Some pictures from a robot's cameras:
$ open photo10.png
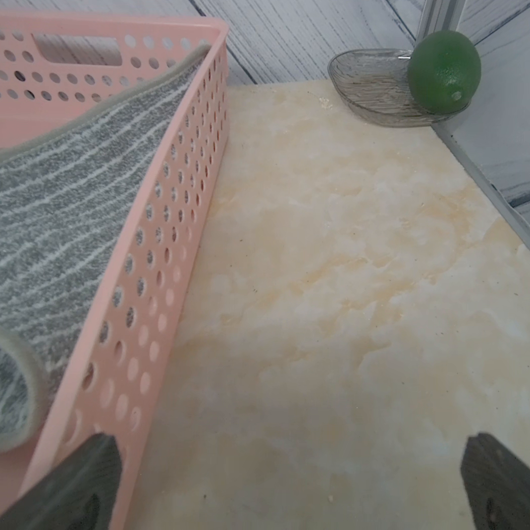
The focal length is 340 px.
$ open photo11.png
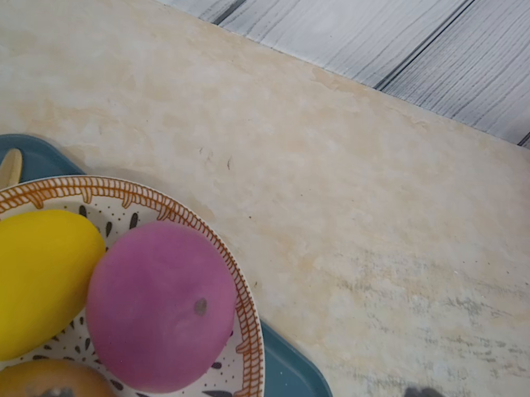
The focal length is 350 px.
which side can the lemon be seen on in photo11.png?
left
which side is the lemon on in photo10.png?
right
